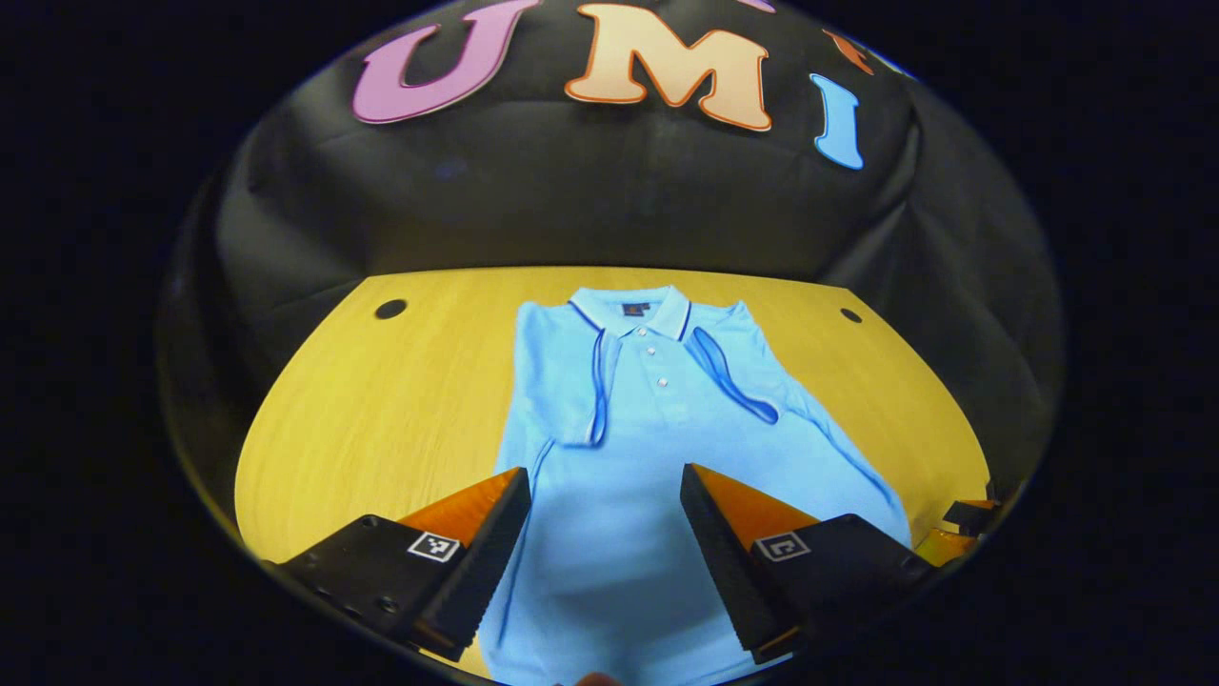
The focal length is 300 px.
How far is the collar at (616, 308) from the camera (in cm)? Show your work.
Physical size ≈ 14.6 cm
Opposite edges: (572, 305), (689, 314)
Size in the image = √((689 - 572)² + (314 - 305)²) = 117 px
Depth = focal length · physical size / size in the image = 300 · 14.6 / 117 = 37.4 cm
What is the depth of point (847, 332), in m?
0.402
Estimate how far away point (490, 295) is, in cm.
39.1
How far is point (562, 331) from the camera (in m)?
0.335
